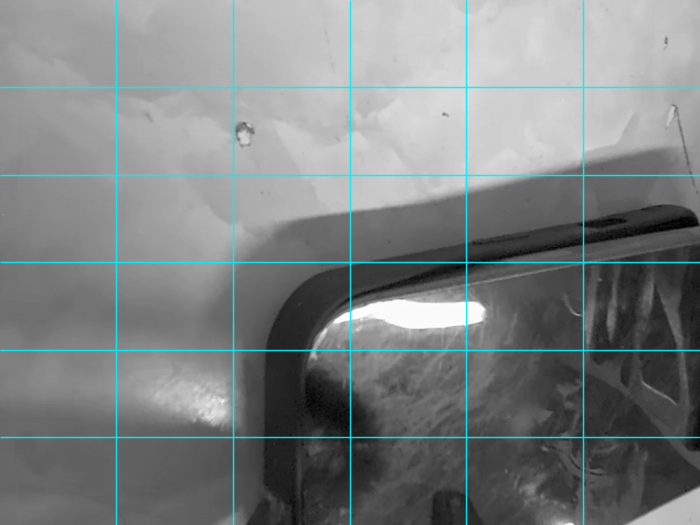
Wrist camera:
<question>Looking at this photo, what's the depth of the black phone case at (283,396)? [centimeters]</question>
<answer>I'd say 9.9cm.</answer>
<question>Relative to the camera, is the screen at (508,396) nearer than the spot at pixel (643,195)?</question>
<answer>Yes.</answer>
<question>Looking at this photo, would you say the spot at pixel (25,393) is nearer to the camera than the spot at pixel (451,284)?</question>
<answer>Yes.</answer>
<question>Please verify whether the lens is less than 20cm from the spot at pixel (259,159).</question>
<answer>Yes.</answer>
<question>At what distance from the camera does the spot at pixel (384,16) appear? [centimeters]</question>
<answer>About 10.6cm.</answer>
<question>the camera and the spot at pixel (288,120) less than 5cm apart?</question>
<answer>No.</answer>
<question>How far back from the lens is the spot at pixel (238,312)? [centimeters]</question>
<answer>I'd say 10.0cm.</answer>
